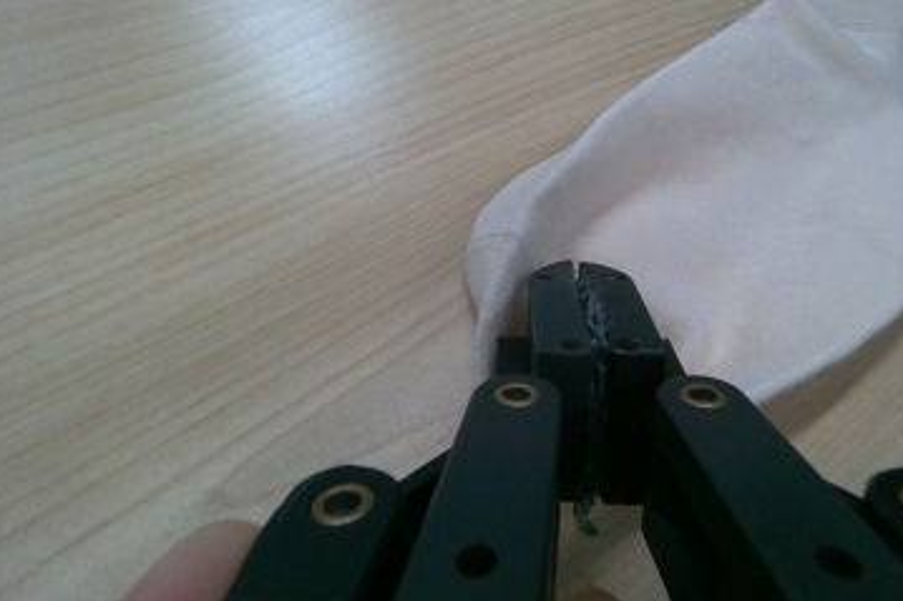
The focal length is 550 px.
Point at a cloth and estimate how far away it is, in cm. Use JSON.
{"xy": [786, 182], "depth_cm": 13.9}
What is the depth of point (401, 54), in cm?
16.0
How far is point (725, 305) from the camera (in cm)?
10.7
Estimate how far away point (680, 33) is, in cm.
17.7
